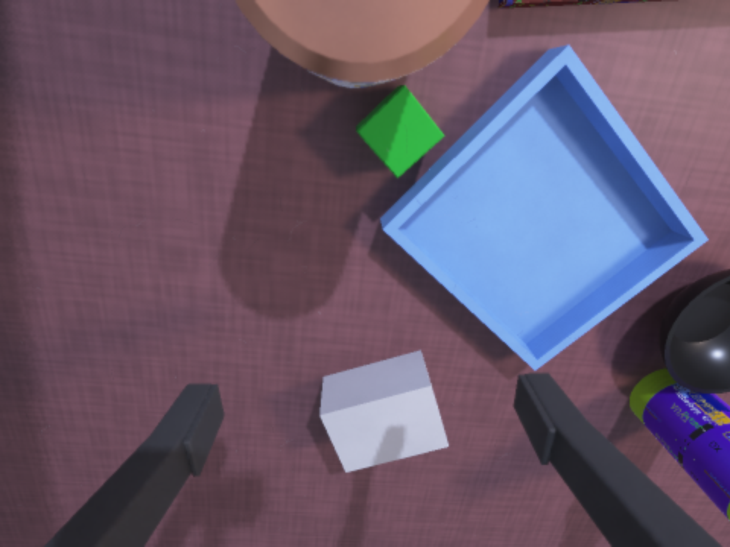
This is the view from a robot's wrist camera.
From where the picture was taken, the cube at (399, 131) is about 18.8 centimeters away.
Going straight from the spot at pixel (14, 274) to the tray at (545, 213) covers 31.0 centimeters.
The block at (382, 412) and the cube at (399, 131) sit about 16.0 centimeters from each other.
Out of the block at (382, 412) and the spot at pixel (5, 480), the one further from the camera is the spot at pixel (5, 480).
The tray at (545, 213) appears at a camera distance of 23.4 centimeters.
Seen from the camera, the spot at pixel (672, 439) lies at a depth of 25.5 centimeters.
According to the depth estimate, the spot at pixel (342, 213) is 23.3 centimeters from the camera.
